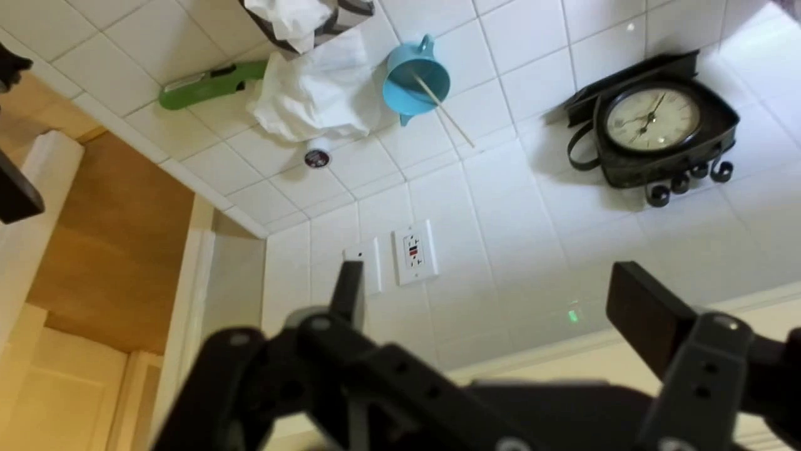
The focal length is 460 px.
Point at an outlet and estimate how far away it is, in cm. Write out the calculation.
Position in the image: (415, 257)
Edge pixels: (395, 255), (433, 249)
Size in the image = sqrt((433 - 395)**2 + (255 - 249)**2) = 38 px
Actual size ~ 6.9 cm
Distance from the camera = focal length * actual size / size in the image = 460 * 6.9 / 38 = 83.5 cm
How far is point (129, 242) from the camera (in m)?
2.31
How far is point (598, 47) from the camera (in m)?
0.70
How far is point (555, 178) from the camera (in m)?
0.76
